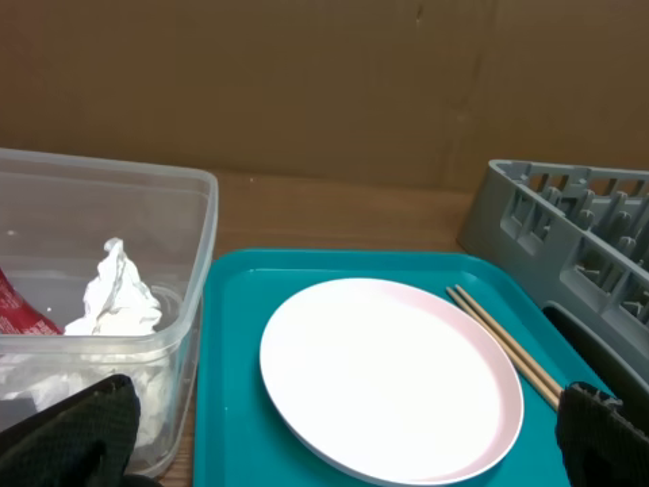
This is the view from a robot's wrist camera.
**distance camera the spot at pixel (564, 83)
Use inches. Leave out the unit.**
23.6

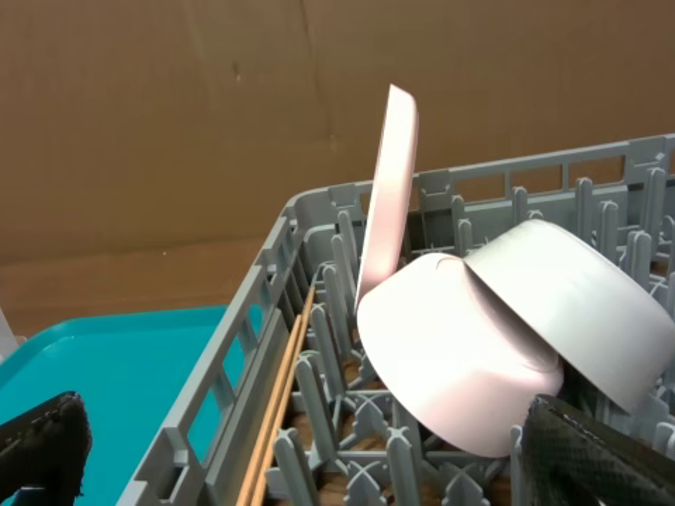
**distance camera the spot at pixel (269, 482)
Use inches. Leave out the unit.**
10.6

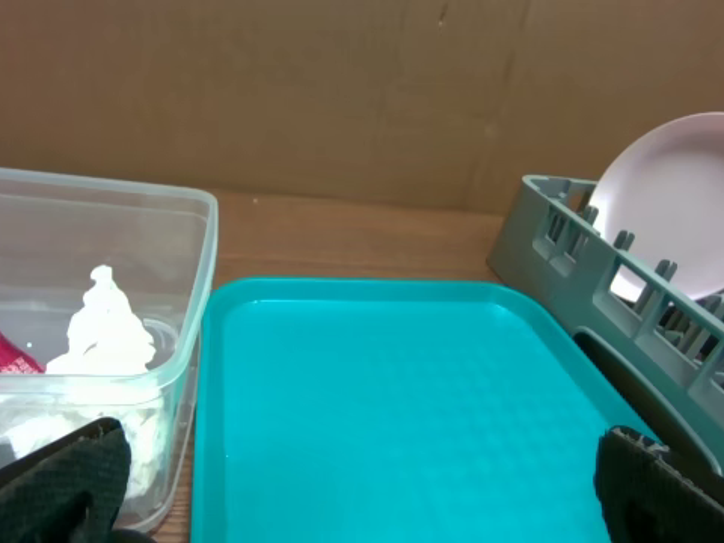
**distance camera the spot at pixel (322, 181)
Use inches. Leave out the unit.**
24.1

